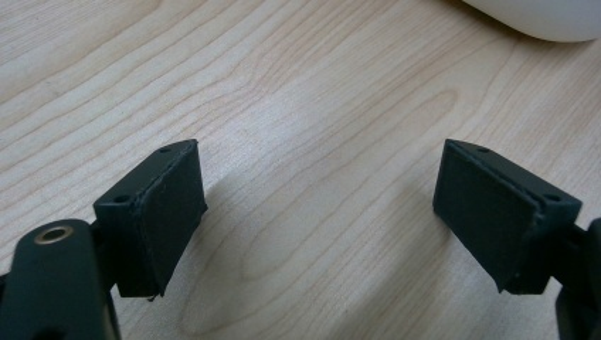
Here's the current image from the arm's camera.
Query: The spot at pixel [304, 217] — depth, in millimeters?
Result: 110 millimeters
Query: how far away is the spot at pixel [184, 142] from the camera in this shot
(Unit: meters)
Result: 0.09 meters
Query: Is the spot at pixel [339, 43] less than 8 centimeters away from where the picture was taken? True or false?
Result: false
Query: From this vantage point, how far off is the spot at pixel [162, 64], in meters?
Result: 0.13 meters
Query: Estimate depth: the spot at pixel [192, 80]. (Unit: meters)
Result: 0.13 meters
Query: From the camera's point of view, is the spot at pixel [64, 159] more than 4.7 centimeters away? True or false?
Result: true
